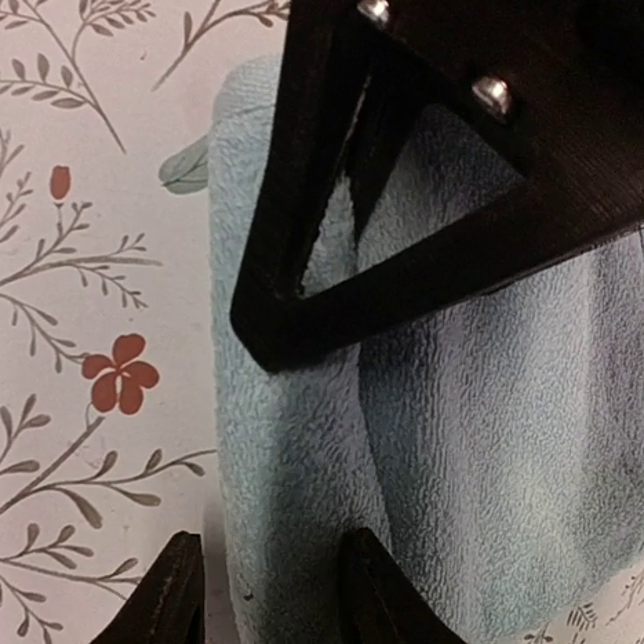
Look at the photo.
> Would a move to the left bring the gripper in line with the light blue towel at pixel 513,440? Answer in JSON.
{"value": false}
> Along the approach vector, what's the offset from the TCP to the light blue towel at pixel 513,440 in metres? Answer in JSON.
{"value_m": 0.021}
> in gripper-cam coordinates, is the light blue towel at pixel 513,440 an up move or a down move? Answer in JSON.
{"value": "up"}
